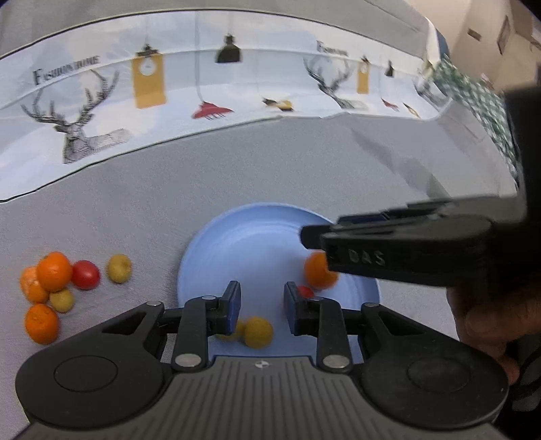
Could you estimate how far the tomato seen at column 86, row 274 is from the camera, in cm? 19.3 centimetres
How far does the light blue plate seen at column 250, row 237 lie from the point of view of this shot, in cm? 27.4 centimetres
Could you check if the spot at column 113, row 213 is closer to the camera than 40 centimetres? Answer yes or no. yes
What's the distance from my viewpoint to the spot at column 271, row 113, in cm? 44.7 centimetres
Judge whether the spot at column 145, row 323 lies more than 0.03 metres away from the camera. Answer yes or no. yes
